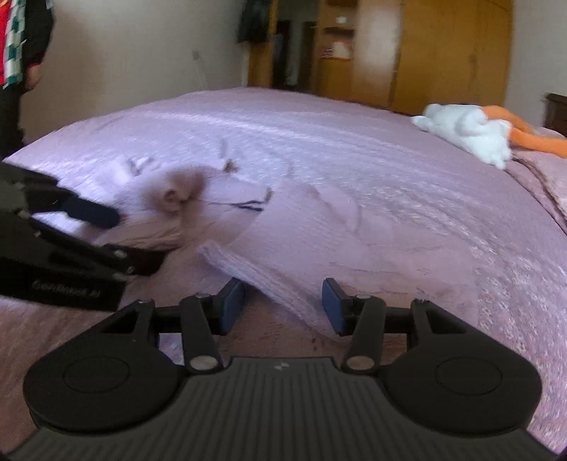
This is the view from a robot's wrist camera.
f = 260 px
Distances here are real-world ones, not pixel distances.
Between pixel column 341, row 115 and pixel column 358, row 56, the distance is 6.3 feet.
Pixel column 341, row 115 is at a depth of 2.8 feet.
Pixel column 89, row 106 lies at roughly 4.5 feet from the camera.
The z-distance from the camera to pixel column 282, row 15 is 9.1 feet.
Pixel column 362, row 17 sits 6.3 feet from the camera.
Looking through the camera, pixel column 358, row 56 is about 7.1 feet away.
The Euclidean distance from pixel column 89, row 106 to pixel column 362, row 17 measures 8.3 feet.
